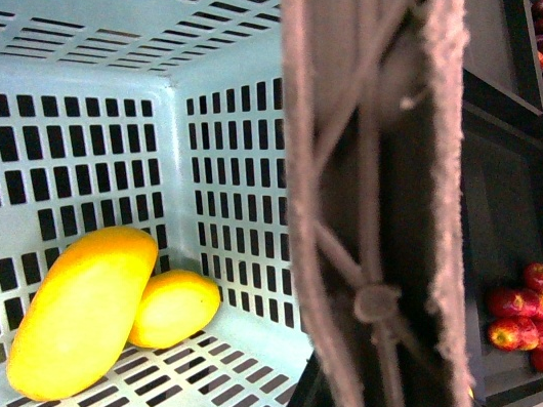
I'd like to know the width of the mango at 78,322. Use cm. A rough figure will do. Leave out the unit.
6

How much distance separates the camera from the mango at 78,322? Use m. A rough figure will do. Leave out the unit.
0.23

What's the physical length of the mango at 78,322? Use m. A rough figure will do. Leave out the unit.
0.11

